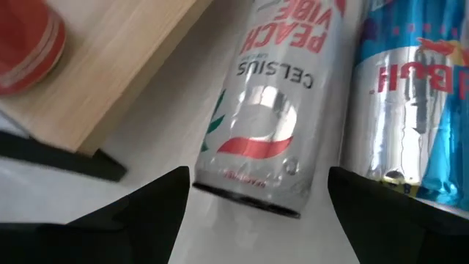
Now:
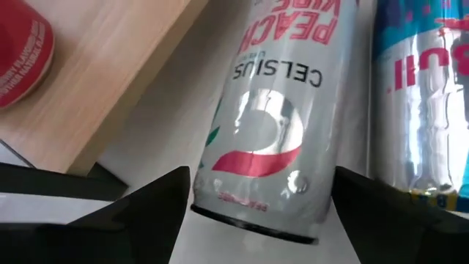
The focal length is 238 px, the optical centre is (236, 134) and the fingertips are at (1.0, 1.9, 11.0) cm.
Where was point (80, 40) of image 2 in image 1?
[88, 36]
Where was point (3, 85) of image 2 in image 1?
[19, 72]
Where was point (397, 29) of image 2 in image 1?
[375, 43]
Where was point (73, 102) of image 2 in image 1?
[81, 91]
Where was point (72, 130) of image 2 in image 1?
[80, 117]
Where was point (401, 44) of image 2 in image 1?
[377, 56]
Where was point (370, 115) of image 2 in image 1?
[343, 114]
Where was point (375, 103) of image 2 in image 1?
[352, 102]
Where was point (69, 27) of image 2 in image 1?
[79, 24]
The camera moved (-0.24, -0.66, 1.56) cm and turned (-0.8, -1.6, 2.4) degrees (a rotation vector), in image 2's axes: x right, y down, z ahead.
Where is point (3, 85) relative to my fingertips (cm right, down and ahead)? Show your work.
Same point in image 1: (19, 72)
Lens distortion: small
Corrected for the turn = (19, 72) rotated by (0.8, 1.6, -2.4) degrees = (28, 79)
Shift in x = 28 - 3 = 25 px
Pixels from centre = 28 - 236 = -208 px
Depth = (focal length × move right - pixels from centre × move ahead) / shift = (238 × (-0.24) - (-208) × 1.56) / 25 = (-57.12 - (-324.48)) / 25 = 267.36 / 25 = 10.7 cm
Right of the camera = (x - centre x) × depth / focal length = (3 - 236) × 10.7 / 238 = -10.5 cm
Down from the camera = (y - centre y) × depth / focal length = (85 - 134) × 10.7 / 238 = -2.2 cm
From the fingertips = (right, down, depth) - fingertips = (-10.5, -2.2, 10.7) - (1.0, 1.9, 11.0) = (-11.5, -4.1, -0.3) cm
Between the fingers? no
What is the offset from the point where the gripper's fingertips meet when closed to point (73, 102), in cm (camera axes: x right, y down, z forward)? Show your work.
Same point in image 1: (81, 91)
Lens distortion: small
Corrected for the turn = (81, 91) rotated by (0.8, 1.6, -2.4) degrees = (88, 95)
Shift in x = 88 - 73 = 15 px
Pixels from centre = 88 - 236 = -148 px
Depth = (focal length × move right - pixels from centre × move ahead) / shift = (238 × (-0.24) - (-148) × 1.56) / 15 = (-57.12 - (-230.88)) / 15 = 173.76 / 15 = 11.6 cm
Right of the camera = (x - centre x) × depth / focal length = (73 - 236) × 11.6 / 238 = -7.9 cm
Down from the camera = (y - centre y) × depth / focal length = (102 - 134) × 11.6 / 238 = -1.6 cm
From the fingertips = (right, down, depth) - fingertips = (-7.9, -1.6, 11.6) - (1.0, 1.9, 11.0) = (-8.9, -3.5, 0.6) cm
Between the fingers? no
